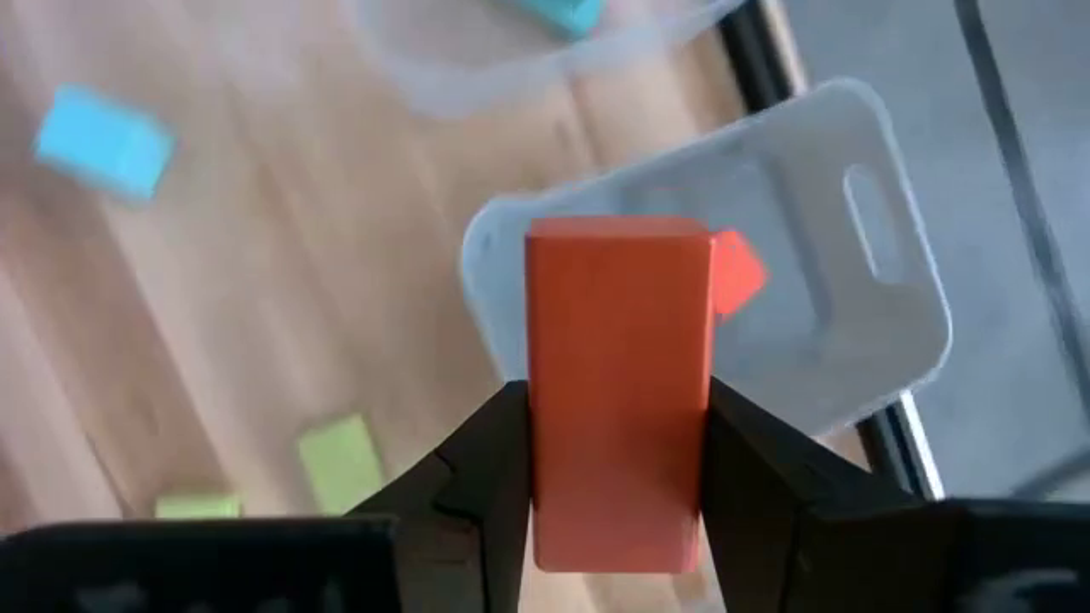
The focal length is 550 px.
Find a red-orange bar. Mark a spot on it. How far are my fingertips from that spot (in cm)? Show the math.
Where the fingertips would meet: at (610, 401), depth: about 10.9 cm
Red-orange bar: at (619, 269), depth: about 8.4 cm
Forward = object depth - fingertip depth = 8.4 - 10.9 = -2.5 cm
Right of the fingertips: about -0.1 cm
Down from the fingertips: about -2.4 cm
Total distance = sqrt(forward^2 + right^2 + down^2) = sqrt((-2.5)^2 + (-0.1)^2 + (-2.4)^2) = 3.5 cm
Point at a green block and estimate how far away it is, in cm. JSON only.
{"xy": [338, 457], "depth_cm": 25.9}
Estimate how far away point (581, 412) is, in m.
0.089
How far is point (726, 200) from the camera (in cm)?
31.6
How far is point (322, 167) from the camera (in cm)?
27.4
